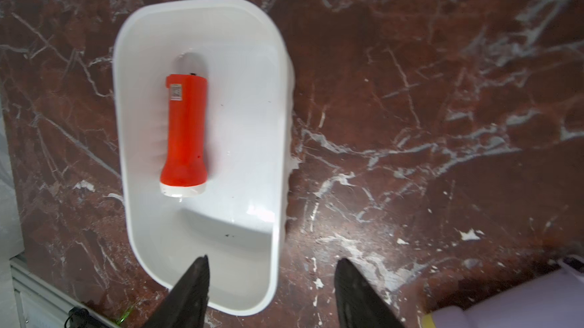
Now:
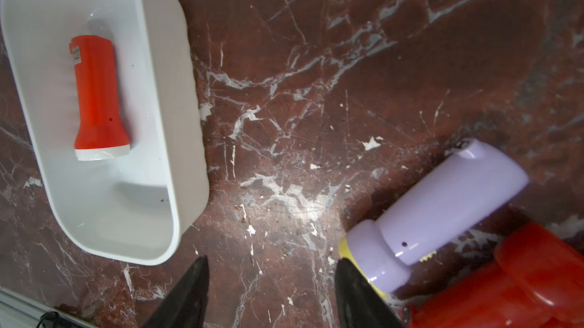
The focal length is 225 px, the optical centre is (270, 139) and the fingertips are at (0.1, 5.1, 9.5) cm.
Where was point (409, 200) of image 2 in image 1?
[508, 301]
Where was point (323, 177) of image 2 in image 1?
[410, 254]
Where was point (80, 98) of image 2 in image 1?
[171, 133]
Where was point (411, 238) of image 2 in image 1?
out of view
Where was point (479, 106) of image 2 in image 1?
out of view
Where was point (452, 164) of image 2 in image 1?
[564, 281]
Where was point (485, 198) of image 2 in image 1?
out of view
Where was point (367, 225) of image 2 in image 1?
[457, 314]
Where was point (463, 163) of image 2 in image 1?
[579, 286]
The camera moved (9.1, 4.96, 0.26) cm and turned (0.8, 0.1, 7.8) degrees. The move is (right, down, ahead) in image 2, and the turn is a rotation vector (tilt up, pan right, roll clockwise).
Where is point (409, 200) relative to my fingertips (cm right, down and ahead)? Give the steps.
In image 1: (508, 301)
Lens distortion: small
Corrected for the turn = (508, 301) rotated by (-0.8, -0.1, -7.8) degrees = (529, 271)
Shift in x = 529 - 409 = 120 px
Pixels from centre = 529 - 270 = 259 px
Depth = (focal length * move right - pixels from centre * move ahead) / shift = (225 * 9.1 - 259 * 0.26) / 120 = (2047.5 - 67.34) / 120 = 1980.16 / 120 = 16.5 cm
Right of the camera ≈ 10.3 cm
Down from the camera ≈ 4.2 cm
Offset = (right, down, depth) - fingertips = (10.3, 4.2, 16.5) - (0.1, 5.1, 9.5) = (10.2, -0.9, 7.0) cm
Between the fingers? no
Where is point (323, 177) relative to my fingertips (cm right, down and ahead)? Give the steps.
In image 1: (410, 254)
Lens distortion: small
Corrected for the turn = (410, 254) rotated by (-0.8, -0.1, -7.8) degrees = (425, 238)
Shift in x = 425 - 323 = 102 px
Pixels from centre = 425 - 270 = 155 px
Depth = (focal length * move right - pixels from centre * move ahead) / shift = (225 * 9.1 - 155 * 0.26) / 102 = (2047.5 - 40.3) / 102 = 2007.2 / 102 = 19.7 cm
Right of the camera = (x - centre x) * depth / focal length = (323 - 270) * 19.7 / 225 = 4.6 cm
Down from the camera = (y - centre y) * depth / focal length = (177 - 139) * 19.7 / 225 = 3.3 cm
Offset = (right, down, depth) - fingertips = (4.6, 3.3, 19.7) - (0.1, 5.1, 9.5) = (4.5, -1.8, 10.2) cm
Between the fingers? no
